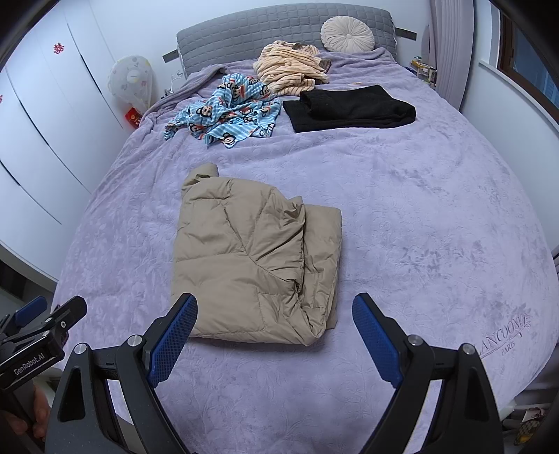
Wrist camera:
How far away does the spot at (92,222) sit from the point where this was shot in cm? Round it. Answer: 61
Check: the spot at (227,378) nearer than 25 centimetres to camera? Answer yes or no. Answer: no
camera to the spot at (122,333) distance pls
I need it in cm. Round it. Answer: 38
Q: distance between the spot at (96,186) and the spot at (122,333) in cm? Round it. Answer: 166
